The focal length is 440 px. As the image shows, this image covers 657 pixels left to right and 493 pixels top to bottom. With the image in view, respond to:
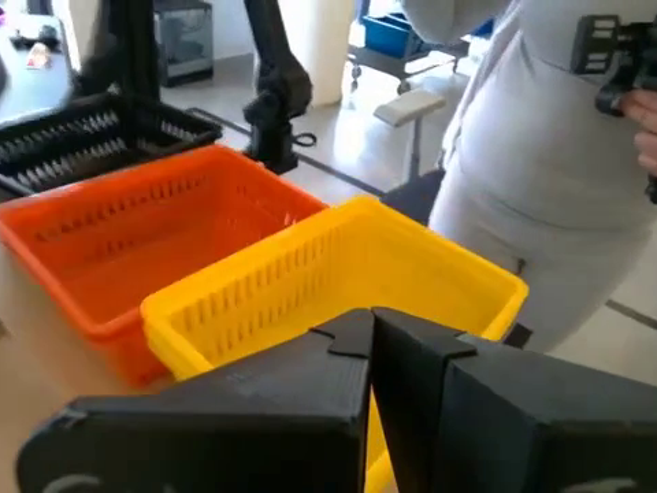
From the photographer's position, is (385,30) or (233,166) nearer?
(233,166)

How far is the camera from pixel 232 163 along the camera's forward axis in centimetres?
33.6

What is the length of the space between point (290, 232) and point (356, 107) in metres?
2.361

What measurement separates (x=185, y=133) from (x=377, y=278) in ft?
0.734

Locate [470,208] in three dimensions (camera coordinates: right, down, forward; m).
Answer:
(0.207, -0.055, 0.648)

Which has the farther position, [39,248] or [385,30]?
[385,30]

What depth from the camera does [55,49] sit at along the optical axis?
2.406ft

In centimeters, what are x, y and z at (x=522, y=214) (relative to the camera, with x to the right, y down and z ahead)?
(26.3, -4.4, 60.1)

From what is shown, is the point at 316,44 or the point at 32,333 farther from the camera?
the point at 316,44

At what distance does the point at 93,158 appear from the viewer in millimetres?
401

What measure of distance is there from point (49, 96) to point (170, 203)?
1.453ft

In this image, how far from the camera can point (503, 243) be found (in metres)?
0.640

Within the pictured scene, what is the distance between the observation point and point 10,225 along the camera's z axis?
251 millimetres

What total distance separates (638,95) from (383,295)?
328 millimetres

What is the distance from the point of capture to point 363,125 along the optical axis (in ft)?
7.726

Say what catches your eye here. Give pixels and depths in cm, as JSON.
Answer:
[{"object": "person", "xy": [578, 178], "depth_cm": 54.2}]

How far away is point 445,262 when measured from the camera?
267 millimetres

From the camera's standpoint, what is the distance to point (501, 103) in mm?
567
